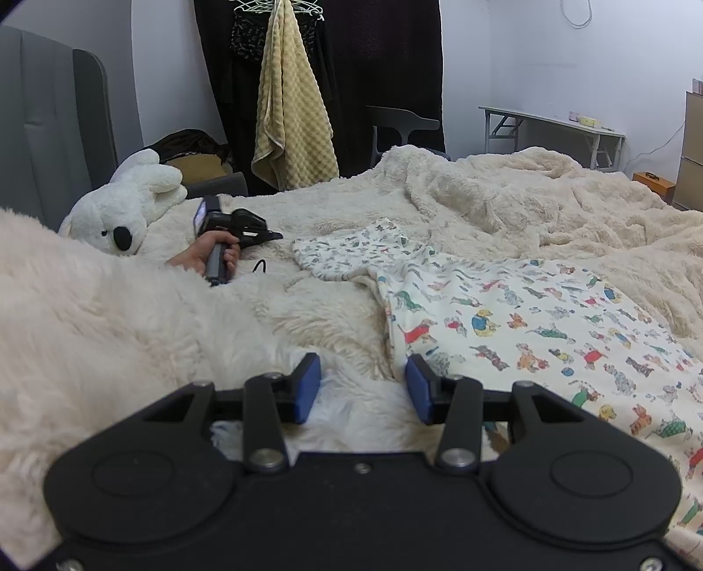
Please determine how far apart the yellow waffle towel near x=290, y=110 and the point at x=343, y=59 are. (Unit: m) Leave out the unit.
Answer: 0.7
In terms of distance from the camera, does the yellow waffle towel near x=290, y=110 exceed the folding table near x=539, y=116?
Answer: nope
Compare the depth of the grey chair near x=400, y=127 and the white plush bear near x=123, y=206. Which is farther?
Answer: grey chair
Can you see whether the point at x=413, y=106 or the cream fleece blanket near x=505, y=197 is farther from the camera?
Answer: point at x=413, y=106
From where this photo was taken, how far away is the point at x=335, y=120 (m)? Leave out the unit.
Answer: 1.5
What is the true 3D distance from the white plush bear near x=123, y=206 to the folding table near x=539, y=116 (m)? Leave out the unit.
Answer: 2.2
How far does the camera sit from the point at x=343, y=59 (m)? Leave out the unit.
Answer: 1.6
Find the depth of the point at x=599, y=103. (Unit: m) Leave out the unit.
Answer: 1.5
